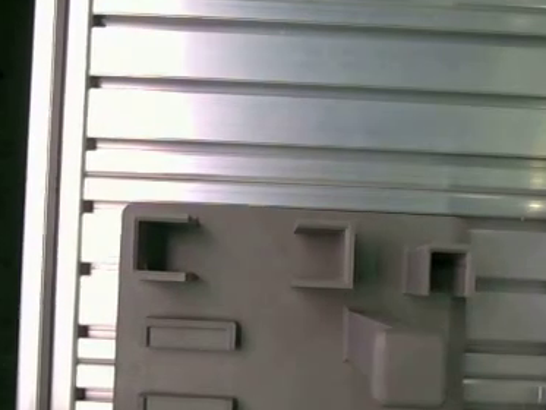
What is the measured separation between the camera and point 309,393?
13.77 inches

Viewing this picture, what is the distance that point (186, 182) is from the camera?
372 mm

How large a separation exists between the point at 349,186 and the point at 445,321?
10.4 cm

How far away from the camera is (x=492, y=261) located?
0.368 meters

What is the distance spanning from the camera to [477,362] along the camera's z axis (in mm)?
360

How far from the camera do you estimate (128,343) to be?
0.352 meters

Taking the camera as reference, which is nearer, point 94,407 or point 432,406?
point 432,406

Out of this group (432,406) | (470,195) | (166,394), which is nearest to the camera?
(432,406)

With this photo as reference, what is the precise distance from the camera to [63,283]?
36.3 cm

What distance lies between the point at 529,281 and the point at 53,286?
30.6 centimetres

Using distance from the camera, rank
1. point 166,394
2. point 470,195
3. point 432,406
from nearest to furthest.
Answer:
point 432,406
point 166,394
point 470,195

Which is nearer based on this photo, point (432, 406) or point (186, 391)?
point (432, 406)

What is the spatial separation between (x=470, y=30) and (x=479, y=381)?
226 mm

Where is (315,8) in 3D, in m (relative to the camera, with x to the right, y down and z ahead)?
(0.027, -0.125, 0.385)

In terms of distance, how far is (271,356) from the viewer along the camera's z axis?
35.2 centimetres

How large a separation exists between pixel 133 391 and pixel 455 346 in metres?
0.203

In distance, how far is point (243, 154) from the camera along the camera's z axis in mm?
375

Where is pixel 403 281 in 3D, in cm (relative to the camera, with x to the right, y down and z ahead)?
(8.1, 4.8, 35.8)

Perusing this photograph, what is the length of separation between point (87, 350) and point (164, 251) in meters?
0.081

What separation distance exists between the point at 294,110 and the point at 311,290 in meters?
0.115

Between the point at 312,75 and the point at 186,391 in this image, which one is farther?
the point at 312,75

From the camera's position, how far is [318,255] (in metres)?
0.359

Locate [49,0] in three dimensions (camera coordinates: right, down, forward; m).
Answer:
(-0.143, -0.130, 0.382)
